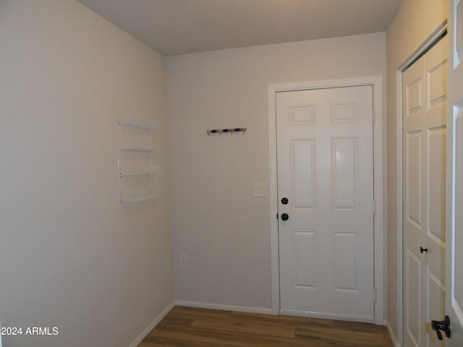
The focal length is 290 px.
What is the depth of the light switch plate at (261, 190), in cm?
284.6
